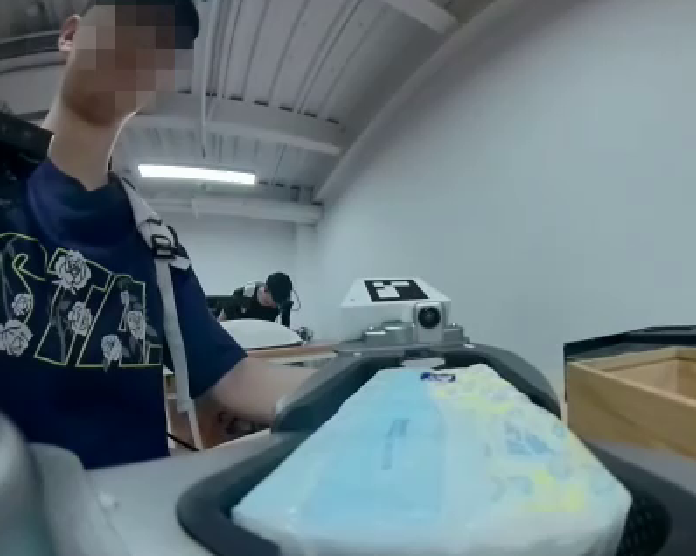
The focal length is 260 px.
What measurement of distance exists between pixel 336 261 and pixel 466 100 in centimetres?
203.4

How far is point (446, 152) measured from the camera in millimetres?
1390

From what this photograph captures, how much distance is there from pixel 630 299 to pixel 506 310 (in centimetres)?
51.6

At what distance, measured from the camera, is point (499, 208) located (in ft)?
3.436

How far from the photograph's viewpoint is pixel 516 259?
953 mm

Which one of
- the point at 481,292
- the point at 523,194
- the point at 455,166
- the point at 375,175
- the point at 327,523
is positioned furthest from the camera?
the point at 375,175

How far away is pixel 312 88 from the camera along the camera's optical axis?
7.451ft

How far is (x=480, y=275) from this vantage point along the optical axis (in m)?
1.140

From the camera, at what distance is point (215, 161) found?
329.8 centimetres

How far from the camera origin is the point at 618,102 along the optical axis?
534 millimetres

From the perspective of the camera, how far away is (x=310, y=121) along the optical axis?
2.619m

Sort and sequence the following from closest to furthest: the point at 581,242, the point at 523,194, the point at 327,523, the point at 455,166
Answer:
the point at 327,523 < the point at 581,242 < the point at 523,194 < the point at 455,166

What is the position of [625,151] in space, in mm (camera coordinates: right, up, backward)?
(854, 475, -532)

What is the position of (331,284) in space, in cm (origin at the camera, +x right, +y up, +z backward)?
(-19.3, -6.9, -314.0)

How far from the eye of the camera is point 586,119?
0.653m

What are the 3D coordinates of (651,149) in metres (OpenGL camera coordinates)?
(0.889, 0.467, -0.448)

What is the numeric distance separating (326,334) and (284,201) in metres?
1.906

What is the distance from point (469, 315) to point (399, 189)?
3.473 ft

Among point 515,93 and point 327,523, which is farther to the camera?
point 515,93

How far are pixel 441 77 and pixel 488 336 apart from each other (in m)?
1.626

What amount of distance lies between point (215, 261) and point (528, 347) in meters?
3.872

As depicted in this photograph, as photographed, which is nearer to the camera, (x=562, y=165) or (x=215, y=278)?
(x=562, y=165)

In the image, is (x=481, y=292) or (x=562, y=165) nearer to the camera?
(x=562, y=165)
